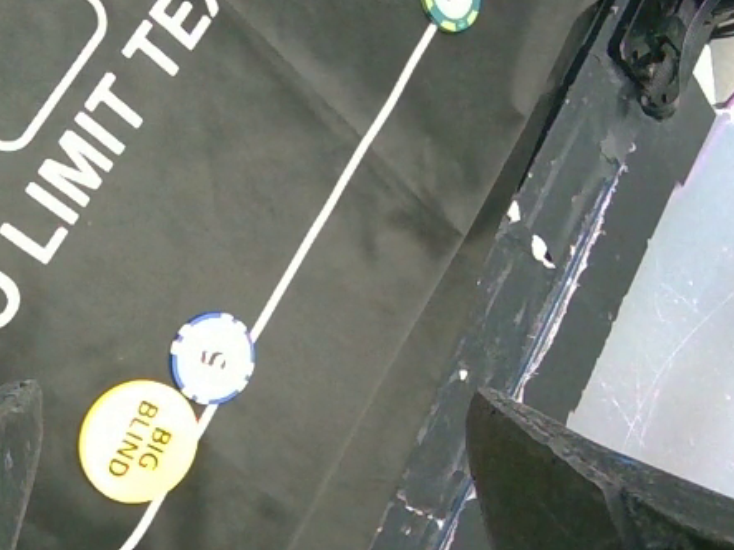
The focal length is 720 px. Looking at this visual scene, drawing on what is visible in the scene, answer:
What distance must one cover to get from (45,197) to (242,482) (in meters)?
0.151

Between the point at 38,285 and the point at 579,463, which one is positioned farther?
the point at 38,285

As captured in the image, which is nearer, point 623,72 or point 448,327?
point 448,327

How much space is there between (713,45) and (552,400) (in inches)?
11.04

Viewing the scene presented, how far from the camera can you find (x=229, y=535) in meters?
0.312

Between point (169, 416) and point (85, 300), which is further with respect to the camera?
point (169, 416)

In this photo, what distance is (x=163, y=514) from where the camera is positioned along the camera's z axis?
0.955ft

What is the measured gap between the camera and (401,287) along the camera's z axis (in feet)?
1.216

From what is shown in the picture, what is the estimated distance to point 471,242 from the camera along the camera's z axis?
1.321 feet

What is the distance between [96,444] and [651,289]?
384mm

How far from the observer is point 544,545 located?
0.370ft

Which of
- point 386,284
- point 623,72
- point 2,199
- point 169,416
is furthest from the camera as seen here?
point 623,72

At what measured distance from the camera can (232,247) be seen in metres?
0.308

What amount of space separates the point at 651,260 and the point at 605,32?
0.151 m

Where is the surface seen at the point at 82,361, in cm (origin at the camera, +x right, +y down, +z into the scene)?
(-11.2, 3.4, 26.8)

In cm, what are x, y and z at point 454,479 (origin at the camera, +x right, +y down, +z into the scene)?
(4.8, 11.4, 40.2)

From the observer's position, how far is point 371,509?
0.365 meters

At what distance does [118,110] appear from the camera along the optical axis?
0.901ft

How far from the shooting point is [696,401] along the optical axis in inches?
21.75

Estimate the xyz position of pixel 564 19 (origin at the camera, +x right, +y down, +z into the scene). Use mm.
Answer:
(111, -146, 438)

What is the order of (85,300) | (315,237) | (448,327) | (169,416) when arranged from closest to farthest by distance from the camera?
1. (85,300)
2. (169,416)
3. (315,237)
4. (448,327)

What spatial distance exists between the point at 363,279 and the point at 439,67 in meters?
0.118

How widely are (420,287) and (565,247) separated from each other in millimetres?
121
